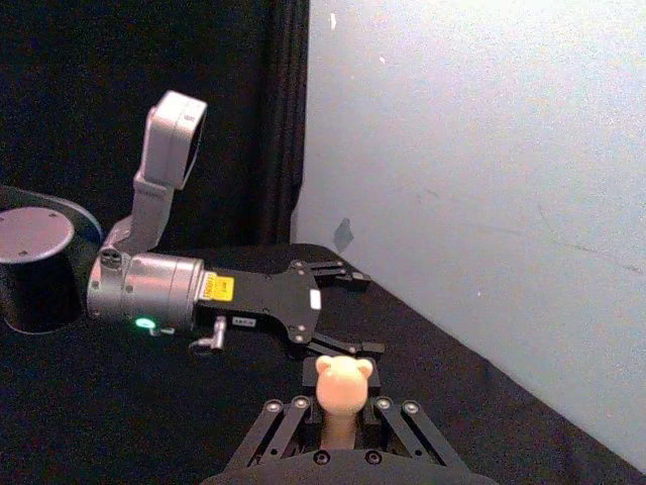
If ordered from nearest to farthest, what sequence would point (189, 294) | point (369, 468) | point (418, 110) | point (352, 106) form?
point (369, 468) → point (189, 294) → point (418, 110) → point (352, 106)

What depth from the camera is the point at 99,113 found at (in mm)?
760

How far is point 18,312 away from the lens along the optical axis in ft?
0.921

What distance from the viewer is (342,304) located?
0.622 m

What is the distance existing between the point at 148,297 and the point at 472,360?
1.326ft

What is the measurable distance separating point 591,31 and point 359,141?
403 mm

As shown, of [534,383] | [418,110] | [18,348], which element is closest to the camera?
[18,348]

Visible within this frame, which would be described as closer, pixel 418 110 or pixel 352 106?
pixel 418 110

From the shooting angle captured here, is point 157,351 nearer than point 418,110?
Yes

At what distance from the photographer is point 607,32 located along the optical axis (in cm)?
37.7

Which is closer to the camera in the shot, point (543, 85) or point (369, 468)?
point (369, 468)

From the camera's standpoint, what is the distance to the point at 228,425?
1.180 ft

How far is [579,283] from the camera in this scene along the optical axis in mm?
412

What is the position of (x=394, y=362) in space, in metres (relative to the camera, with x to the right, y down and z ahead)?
(0.090, 0.147, 0.488)

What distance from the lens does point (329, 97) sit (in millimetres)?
823

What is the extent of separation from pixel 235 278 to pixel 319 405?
20.7 centimetres

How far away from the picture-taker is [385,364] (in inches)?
19.05

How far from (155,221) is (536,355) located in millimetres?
436

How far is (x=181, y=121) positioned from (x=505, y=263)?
0.421 meters

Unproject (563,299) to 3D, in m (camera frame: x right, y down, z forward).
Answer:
(0.264, 0.062, 0.428)

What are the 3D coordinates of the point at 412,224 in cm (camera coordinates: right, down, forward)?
(14.5, -2.8, 63.1)

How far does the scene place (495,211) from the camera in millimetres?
498

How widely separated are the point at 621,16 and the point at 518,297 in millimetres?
299
